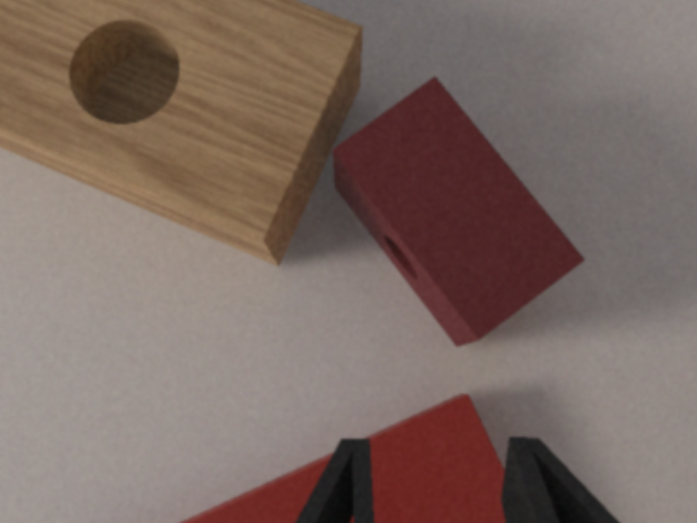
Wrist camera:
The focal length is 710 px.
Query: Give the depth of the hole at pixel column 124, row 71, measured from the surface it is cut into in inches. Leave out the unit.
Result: 0.9
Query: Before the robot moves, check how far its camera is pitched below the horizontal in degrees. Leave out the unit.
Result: 80
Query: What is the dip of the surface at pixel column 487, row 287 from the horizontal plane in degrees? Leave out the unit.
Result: 0
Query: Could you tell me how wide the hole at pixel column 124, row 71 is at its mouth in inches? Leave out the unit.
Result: 1.2
